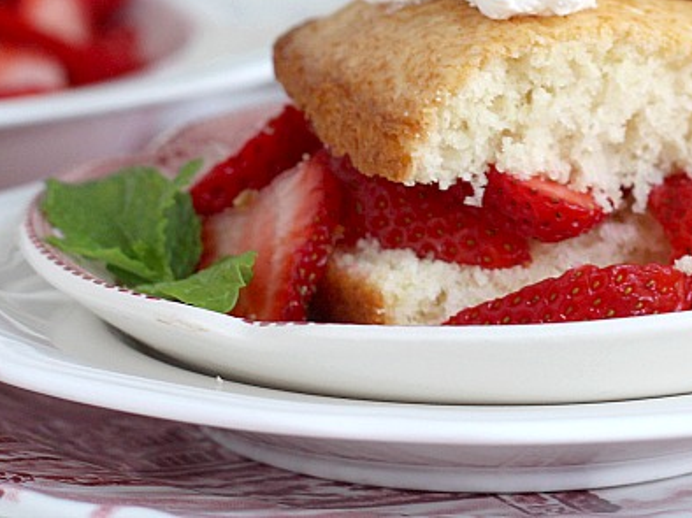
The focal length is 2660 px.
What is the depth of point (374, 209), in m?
0.434
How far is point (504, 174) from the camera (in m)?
0.427
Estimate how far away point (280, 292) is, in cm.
41.7
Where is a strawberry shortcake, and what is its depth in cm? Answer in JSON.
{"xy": [543, 69], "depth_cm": 42.8}
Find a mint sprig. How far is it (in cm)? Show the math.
Location: (144, 236)
Edge pixels: (44, 183), (241, 287)
Size in pixels = √((241 - 44)² + (287 - 183)²) = 223 px
Actual size ≈ 3.6 cm
Depth = focal length · actual size / size in pixels = 2660 · 3.6 / 223 = 42.9 cm
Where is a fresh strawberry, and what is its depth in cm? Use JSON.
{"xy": [587, 297], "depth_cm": 39.9}
